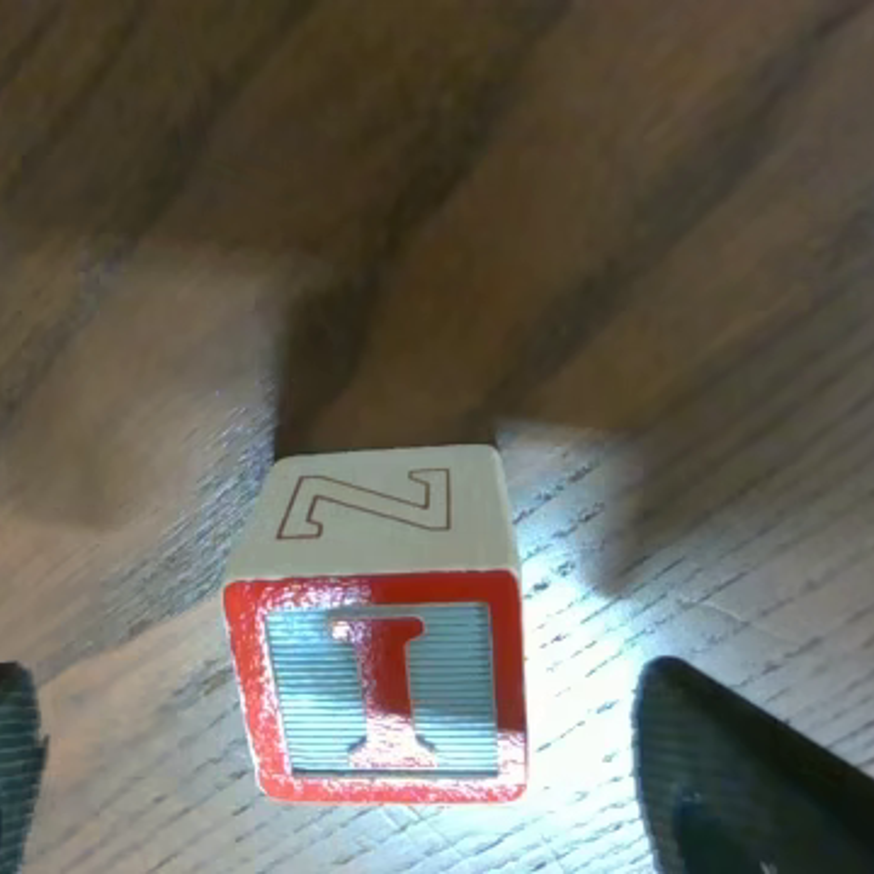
Right now, the cube at 372,574 is 2.9 cm from the gripper tips.
